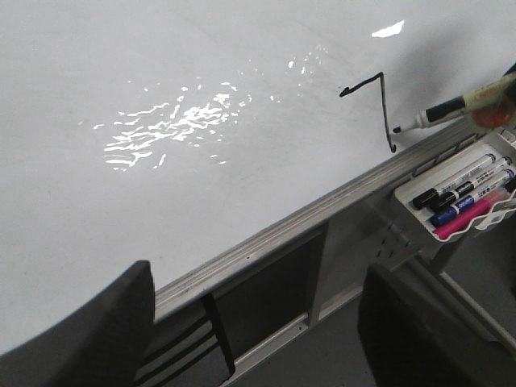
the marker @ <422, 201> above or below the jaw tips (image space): above
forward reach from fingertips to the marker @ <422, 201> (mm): 365
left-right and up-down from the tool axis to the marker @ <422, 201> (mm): right: 213 / down: 134
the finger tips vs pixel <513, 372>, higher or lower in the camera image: higher
